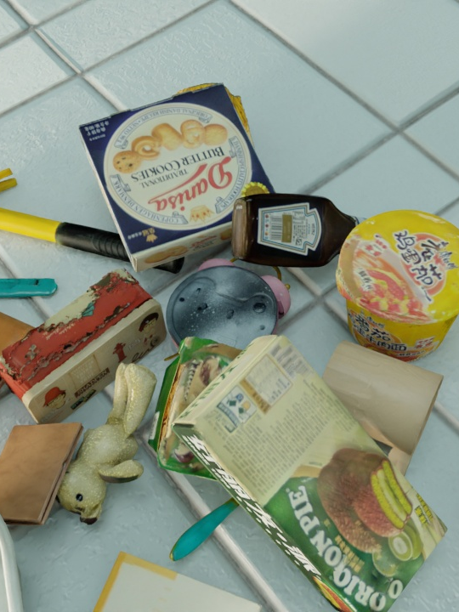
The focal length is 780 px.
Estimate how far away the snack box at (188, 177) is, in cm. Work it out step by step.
Opposite edges: (105, 202), (254, 148)
Actual span ≈ 18.1 cm
Span in the image = √((254 - 105)² + (202 - 148)²) = 158 px
Distance from the camera = focal length × actual span / span in the image = 780 × 18.1 / 158 = 89.4 cm
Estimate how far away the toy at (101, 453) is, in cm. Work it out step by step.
Opposite edges: (153, 373), (80, 521)
Actual span ≈ 15.9 cm
Span in the image = √((153 - 80)² + (521 - 373)²) = 165 px
Distance from the camera = focal length × actual span / span in the image = 780 × 15.9 / 165 = 75.2 cm
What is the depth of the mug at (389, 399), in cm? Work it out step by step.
Opposite edges: (322, 374), (428, 418)
Actual span ≈ 11.2 cm
Span in the image = √((428 - 322)² + (418 - 374)²) = 115 px
Distance from the camera = focal length × actual span / span in the image = 780 × 11.2 / 115 = 76.0 cm
